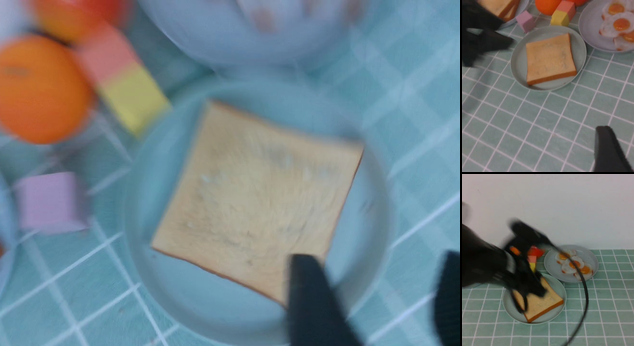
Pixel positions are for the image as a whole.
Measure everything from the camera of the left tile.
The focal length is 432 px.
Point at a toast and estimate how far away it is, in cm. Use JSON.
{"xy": [256, 202], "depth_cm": 27.4}
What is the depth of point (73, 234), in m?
0.325
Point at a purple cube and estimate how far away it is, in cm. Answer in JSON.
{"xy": [49, 202], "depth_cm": 29.3}
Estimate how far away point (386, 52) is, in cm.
32.7
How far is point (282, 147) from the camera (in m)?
0.284
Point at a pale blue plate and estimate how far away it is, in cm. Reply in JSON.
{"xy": [4, 212], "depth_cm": 32.8}
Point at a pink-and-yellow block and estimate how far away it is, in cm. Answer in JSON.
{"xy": [123, 79], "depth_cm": 30.3}
